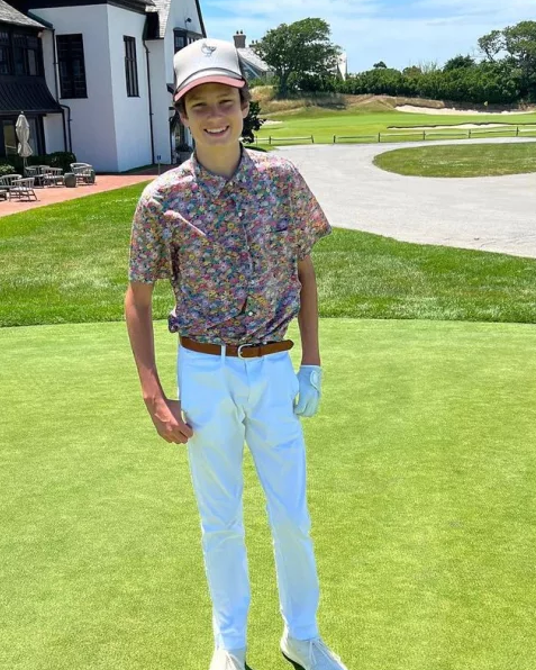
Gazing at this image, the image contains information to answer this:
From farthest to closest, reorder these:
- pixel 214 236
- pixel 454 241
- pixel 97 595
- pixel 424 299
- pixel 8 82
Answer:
1. pixel 8 82
2. pixel 454 241
3. pixel 424 299
4. pixel 97 595
5. pixel 214 236

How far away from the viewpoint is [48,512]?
492 cm

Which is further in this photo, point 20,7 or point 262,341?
point 20,7

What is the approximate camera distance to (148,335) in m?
3.41

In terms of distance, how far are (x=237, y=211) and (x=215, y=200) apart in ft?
0.30

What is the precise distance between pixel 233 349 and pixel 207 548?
2.61 ft

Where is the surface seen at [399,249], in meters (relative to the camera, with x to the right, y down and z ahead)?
(2.32, -1.52, 16.19)

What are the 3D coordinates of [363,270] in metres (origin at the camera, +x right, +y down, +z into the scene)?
(1.47, -1.00, 14.09)

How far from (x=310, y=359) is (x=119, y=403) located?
3.60 metres

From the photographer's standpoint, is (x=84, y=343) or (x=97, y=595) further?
(x=84, y=343)

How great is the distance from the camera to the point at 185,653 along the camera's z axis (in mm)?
3624

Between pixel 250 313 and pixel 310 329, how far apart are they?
0.38m

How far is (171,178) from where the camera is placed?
10.7 feet

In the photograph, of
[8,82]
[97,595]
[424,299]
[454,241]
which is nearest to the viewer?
[97,595]

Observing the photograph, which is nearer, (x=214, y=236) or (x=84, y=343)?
(x=214, y=236)

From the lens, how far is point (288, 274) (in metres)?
3.38

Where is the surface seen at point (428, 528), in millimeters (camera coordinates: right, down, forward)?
(835, 1012, 4700)

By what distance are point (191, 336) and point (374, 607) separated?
5.14ft

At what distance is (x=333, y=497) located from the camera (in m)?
5.08

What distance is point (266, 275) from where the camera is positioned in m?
3.27

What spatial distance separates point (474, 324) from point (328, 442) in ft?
13.9

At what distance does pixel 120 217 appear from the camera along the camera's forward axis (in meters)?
22.1

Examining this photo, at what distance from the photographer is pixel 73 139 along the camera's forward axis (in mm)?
37629
